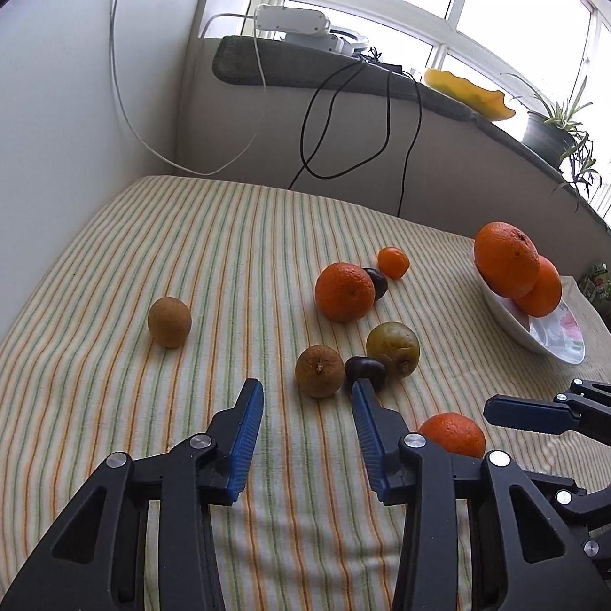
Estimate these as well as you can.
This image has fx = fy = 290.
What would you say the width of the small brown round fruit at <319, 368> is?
Approx. 1.0 inches

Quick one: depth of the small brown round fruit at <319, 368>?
Approx. 5.4 inches

